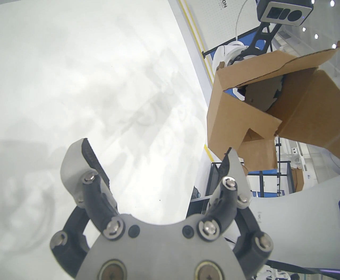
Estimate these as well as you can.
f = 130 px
**How far are the point at [81, 216] and the white perforated wall panel @ [220, 24] from each other, in meters? Digits only.**
3.141

**Which one is less deep in the scene, the white perforated wall panel @ [220, 24] or the point at [92, 25]?**
point at [92, 25]

**Depth estimate for the point at [81, 216], please. I need it in meters. Digits only.**
0.074

**From the camera's point of view, which is nearer: the point at [200, 47] or the point at [280, 182]?**
point at [200, 47]

**What distance is the point at [255, 206] from the camera at, in meters? Digits only.**
0.452

**Is it the case that the point at [55, 199] is closer to the camera than the point at [80, 76]?**
Yes

